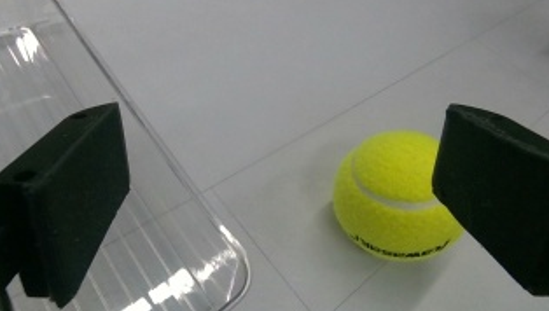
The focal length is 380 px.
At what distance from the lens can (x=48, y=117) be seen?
215 mm

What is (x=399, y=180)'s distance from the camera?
0.564ft

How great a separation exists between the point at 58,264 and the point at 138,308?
0.112m

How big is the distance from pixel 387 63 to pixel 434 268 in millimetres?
175

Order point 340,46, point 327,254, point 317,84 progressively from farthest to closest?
point 340,46, point 317,84, point 327,254

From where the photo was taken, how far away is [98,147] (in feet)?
0.272

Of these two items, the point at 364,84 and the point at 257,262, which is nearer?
the point at 257,262

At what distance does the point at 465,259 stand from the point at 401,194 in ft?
0.282

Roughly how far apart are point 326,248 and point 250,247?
1.63 inches

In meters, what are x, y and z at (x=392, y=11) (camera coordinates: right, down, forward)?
(0.114, -0.140, 0.374)

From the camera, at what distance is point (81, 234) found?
7.5 centimetres

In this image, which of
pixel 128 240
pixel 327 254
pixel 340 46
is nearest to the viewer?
pixel 128 240

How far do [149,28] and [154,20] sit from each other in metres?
0.012

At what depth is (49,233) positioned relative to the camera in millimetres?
65

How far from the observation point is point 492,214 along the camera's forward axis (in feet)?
0.274

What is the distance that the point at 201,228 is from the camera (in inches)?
7.80

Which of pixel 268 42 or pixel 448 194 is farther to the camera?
pixel 268 42

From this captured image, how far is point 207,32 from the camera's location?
0.968 feet

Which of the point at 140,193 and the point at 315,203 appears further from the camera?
the point at 315,203

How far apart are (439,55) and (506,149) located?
29.8 cm

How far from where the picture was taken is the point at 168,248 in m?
0.186

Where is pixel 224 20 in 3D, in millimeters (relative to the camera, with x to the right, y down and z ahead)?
(-41, -111, 309)

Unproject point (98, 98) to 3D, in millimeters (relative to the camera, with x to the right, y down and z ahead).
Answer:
(-110, -36, 233)
